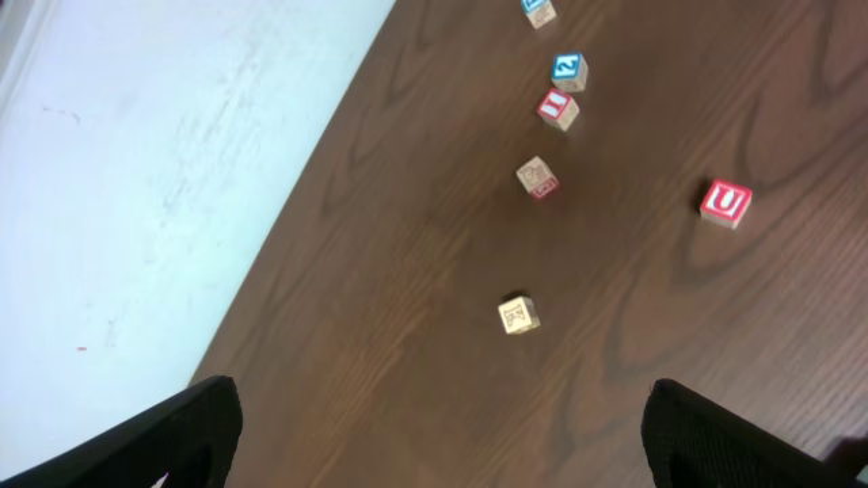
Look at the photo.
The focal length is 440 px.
Do you need to move left to be aligned with the block located at (x=727, y=198)?
Nope.
How much more must the gripper move forward for its fingers to be level with the block located at (x=727, y=198)? A rough figure will do. Reply in plain English.
Something like 0.28 m.
